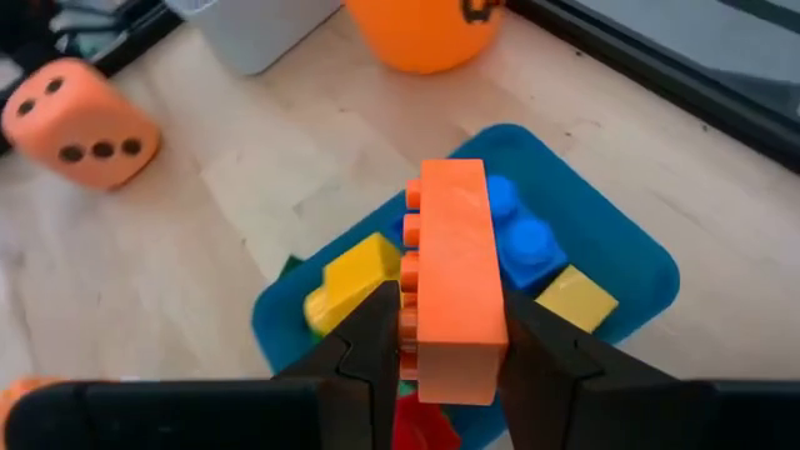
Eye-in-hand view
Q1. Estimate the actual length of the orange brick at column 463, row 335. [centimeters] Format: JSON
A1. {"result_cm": 6.9}

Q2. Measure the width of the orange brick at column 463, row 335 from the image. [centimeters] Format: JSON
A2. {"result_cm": 2.0}

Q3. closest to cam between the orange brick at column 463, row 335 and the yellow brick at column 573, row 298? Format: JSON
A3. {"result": "orange brick"}

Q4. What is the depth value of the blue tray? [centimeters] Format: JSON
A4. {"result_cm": 20.6}

